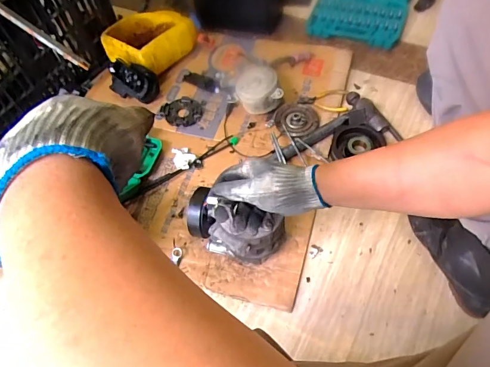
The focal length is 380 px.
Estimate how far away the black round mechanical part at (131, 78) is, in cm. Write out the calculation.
Opposite edges: (110, 73), (160, 87)
Actual span: about 12.5 cm
Span in the image = sqrt((160 - 110)^2 + (87 - 73)^2) = 52 px
Distance from the camera = focal length * actual span / span in the image = 380 * 12.5 / 52 = 91.3 cm
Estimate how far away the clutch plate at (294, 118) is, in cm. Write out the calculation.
Opposite edges: (274, 120), (319, 120)
Actual span: about 10.3 cm
Span in the image = 319 - 274 = 45 px
Distance from the camera = focal length * actual span / span in the image = 380 * 10.3 / 45 = 87.0 cm
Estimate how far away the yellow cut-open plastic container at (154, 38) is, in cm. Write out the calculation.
Opposite edges: (100, 38), (196, 38)
Actual span: about 25.0 cm
Span in the image = 196 - 100 = 96 px
Distance from the camera = focal length * actual span / span in the image = 380 * 25.0 / 96 = 99.0 cm
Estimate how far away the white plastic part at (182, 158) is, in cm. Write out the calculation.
Opposite edges: (172, 158), (197, 158)
Actual span: about 5.3 cm
Span in the image = 197 - 172 = 25 px
Distance from the camera = focal length * actual span / span in the image = 380 * 5.3 / 25 = 80.6 cm
